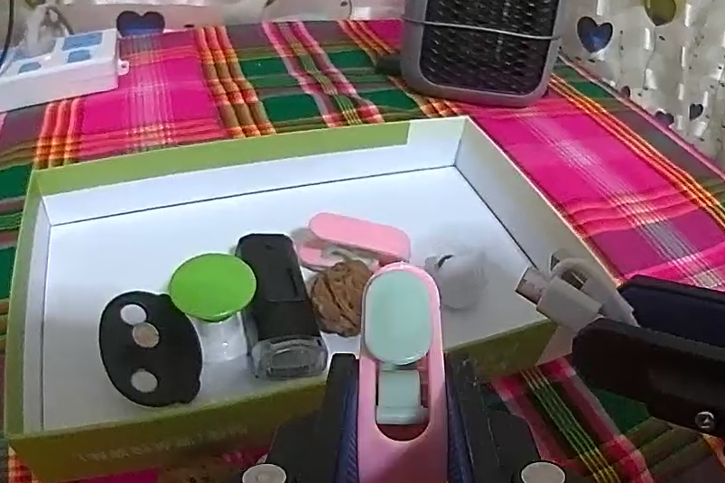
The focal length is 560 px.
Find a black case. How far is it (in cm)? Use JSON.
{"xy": [278, 311], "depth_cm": 20.7}
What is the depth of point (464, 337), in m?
0.24
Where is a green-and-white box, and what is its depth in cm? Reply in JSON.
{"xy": [255, 171], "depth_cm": 28.2}
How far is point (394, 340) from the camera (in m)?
0.11
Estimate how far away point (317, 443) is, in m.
0.09
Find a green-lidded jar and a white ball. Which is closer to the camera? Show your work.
Green-lidded jar: at (212, 288), depth ~ 19.9 cm
White ball: at (459, 274), depth ~ 25.5 cm
Compare the depths: 19.9 < 25.5
Closer: green-lidded jar
